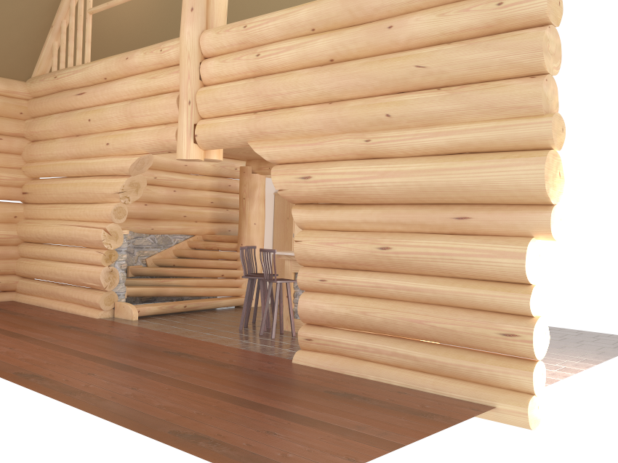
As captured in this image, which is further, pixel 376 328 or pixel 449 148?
pixel 376 328

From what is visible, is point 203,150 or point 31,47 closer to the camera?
point 203,150

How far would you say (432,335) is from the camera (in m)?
6.72

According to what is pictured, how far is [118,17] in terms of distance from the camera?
1307cm

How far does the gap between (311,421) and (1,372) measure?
11.5ft

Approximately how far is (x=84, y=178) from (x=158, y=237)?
227cm

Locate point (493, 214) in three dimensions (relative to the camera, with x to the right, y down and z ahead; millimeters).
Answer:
(1824, -173, 6424)

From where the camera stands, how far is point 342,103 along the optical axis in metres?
7.65

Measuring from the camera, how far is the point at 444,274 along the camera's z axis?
265 inches

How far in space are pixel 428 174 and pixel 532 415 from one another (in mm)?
2553

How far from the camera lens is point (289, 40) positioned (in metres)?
8.30

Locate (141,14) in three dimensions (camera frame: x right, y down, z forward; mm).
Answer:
(-3486, -4507, 13342)

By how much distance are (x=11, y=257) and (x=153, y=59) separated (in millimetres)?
5464

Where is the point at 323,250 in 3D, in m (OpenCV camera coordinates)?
(0.18, 0.22, 7.65)

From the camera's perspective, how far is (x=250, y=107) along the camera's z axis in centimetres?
869

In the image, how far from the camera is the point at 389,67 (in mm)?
7148

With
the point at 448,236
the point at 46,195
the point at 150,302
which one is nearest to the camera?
the point at 448,236

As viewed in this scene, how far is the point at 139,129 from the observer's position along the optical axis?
10301mm

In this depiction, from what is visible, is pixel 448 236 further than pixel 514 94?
Yes

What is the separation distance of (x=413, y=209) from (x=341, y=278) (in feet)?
3.90

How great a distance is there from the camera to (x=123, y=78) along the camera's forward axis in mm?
10752

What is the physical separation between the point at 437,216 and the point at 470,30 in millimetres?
1948

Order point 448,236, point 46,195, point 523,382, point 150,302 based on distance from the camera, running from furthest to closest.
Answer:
point 150,302 → point 46,195 → point 448,236 → point 523,382
